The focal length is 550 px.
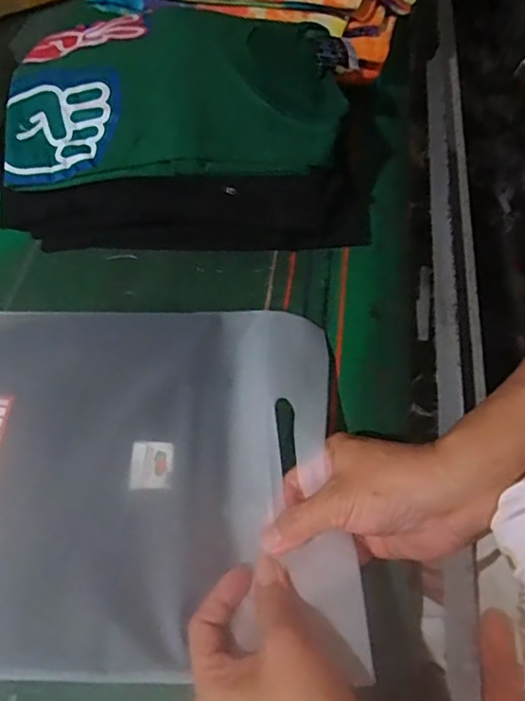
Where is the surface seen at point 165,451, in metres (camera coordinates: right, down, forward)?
(-0.067, 0.067, 0.383)

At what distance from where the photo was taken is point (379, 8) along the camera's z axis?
0.530 meters

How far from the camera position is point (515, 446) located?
32.6cm

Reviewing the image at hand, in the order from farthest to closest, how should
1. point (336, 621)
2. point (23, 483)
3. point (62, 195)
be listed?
point (62, 195), point (23, 483), point (336, 621)

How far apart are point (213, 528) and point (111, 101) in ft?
1.091

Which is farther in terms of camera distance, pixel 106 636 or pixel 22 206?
pixel 22 206

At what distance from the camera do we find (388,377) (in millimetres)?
454

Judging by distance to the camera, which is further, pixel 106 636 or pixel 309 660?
pixel 106 636

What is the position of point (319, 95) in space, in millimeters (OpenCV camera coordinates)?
(48, -213, 444)

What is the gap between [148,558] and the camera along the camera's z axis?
0.356 meters

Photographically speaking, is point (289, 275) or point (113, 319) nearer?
point (113, 319)

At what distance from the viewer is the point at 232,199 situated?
43.8cm

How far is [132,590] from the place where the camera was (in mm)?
347

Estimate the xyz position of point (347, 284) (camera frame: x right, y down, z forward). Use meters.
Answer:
(0.073, -0.058, 0.481)

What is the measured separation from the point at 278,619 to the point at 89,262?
31.7 centimetres

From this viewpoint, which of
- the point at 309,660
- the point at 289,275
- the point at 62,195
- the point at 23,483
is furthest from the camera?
the point at 289,275

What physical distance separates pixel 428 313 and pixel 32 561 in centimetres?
35.7

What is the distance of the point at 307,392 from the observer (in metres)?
0.410

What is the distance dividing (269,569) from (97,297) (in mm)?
251

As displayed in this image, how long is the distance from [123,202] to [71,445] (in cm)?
19.7

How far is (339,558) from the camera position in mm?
338

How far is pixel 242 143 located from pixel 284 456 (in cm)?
23.4

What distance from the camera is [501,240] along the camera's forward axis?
65.91 inches
